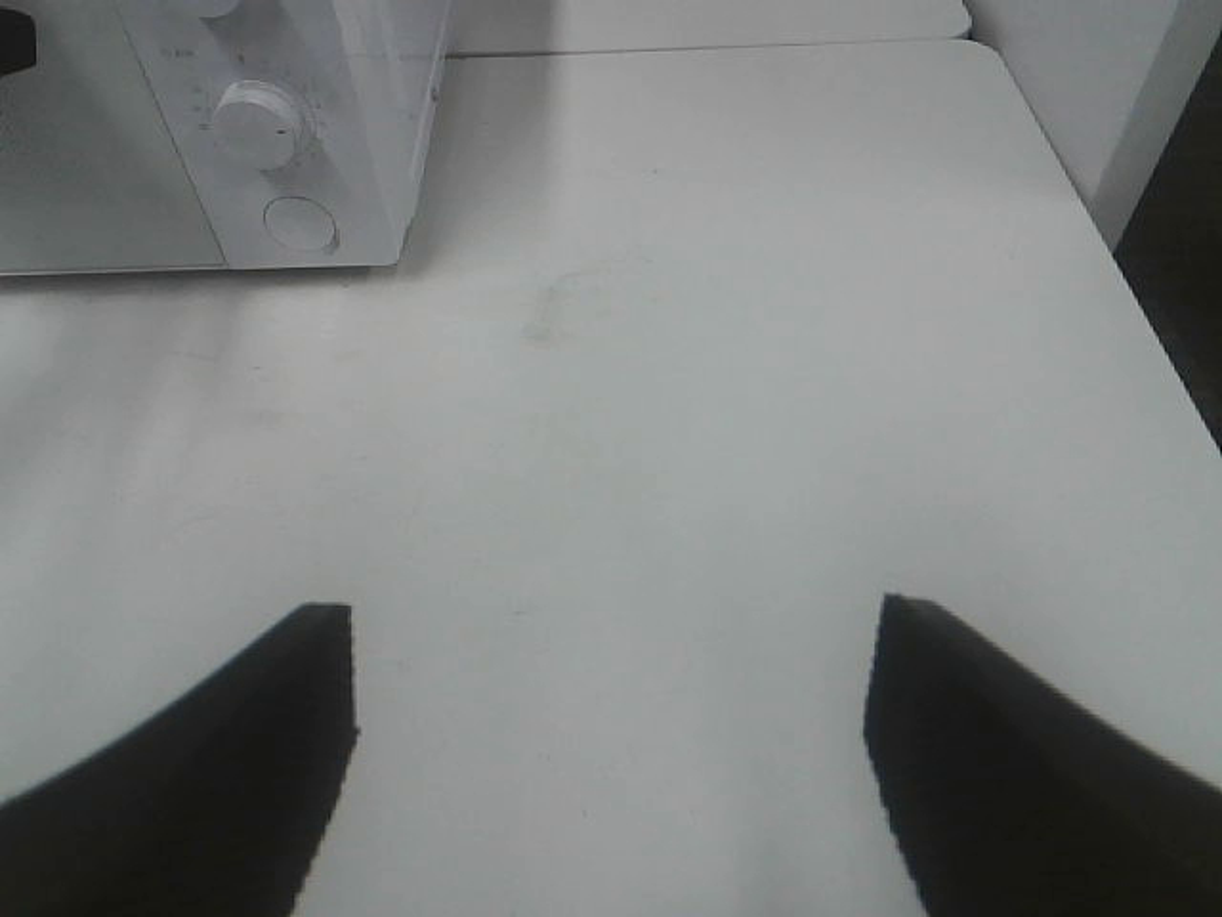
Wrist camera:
Check whether the small round button at <298, 224> measures more than 6.3 centimetres from side to side.
no
